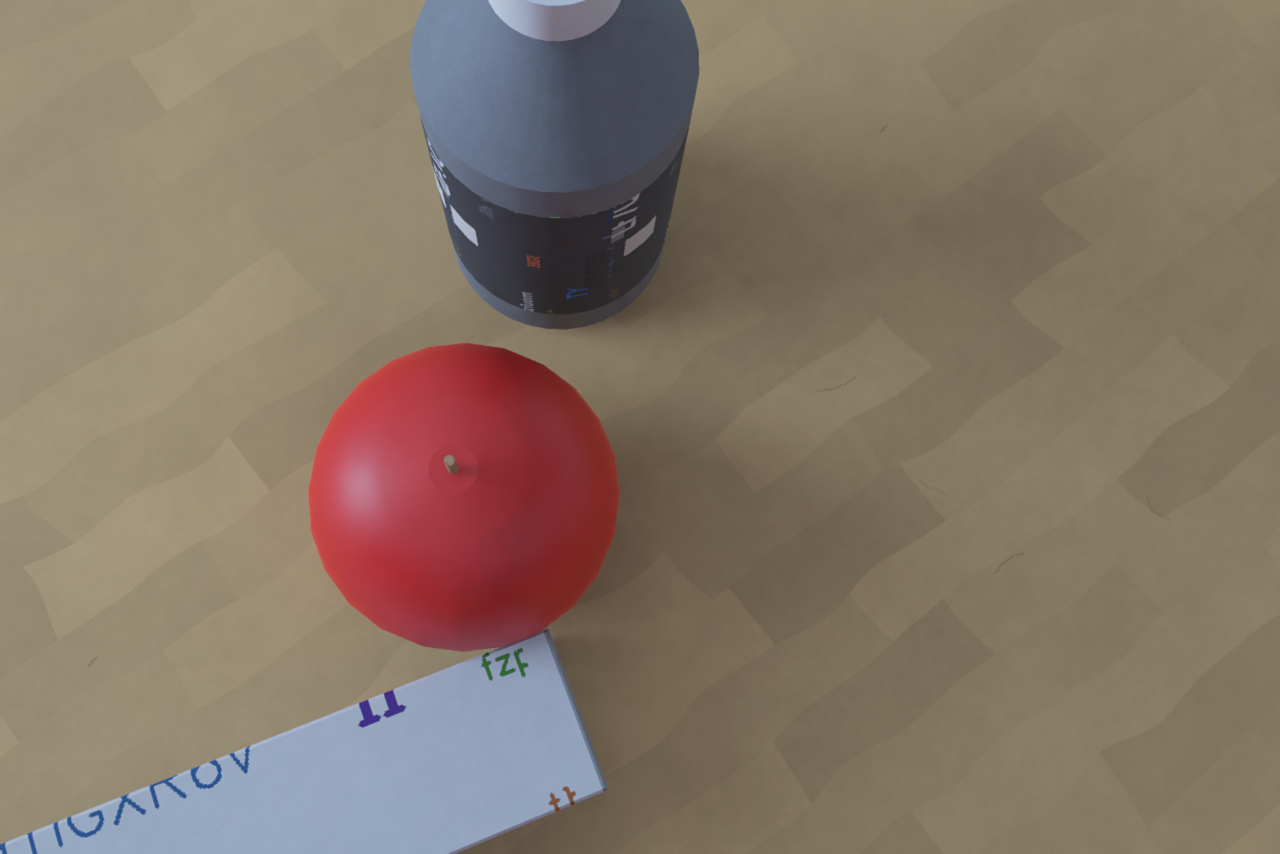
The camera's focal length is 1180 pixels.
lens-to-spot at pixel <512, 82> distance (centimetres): 25.9
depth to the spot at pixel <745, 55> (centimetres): 40.1
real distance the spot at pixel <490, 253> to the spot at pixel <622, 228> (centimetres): 4.1
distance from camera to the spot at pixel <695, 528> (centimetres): 36.3
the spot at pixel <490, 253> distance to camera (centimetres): 32.6
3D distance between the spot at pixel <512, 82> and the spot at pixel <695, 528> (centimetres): 15.6
